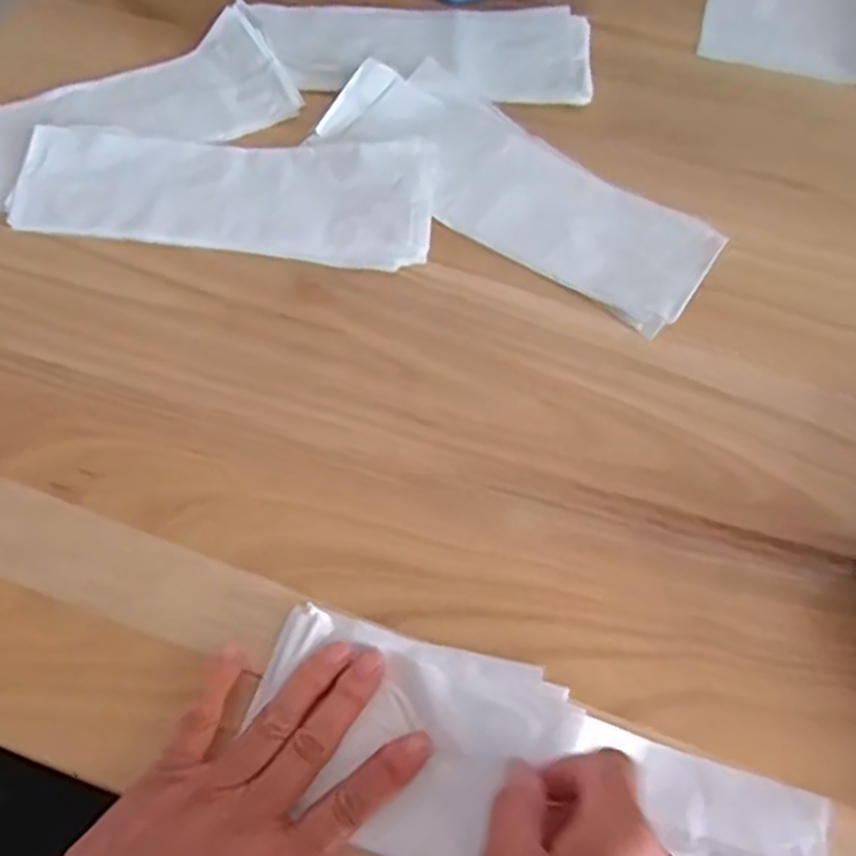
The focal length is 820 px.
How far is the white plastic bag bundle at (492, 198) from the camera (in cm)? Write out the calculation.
Edges: (346, 88), (693, 295)
Actual span ≈ 25.8 cm
Span in the image = √((693 − 346)² + (295 − 88)²) = 404 px
Depth = focal length × actual span ÷ span in the image = 820 × 25.8 ÷ 404 = 52.4 cm
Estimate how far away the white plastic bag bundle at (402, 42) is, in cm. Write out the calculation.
Edges: (274, 52), (589, 55)
Actual span ≈ 22.1 cm
Span in the image = √((589 − 274)² + (55 − 52)²) = 315 px
Depth = focal length × actual span ÷ span in the image = 820 × 22.1 ÷ 315 = 57.5 cm
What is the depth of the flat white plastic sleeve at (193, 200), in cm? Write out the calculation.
Edges: (13, 189), (432, 211)
Actual span ≈ 26.2 cm
Span in the image = √((432 − 13)² + (211 − 189)²) = 420 px
Depth = focal length × actual span ÷ span in the image = 820 × 26.2 ÷ 420 = 51.2 cm
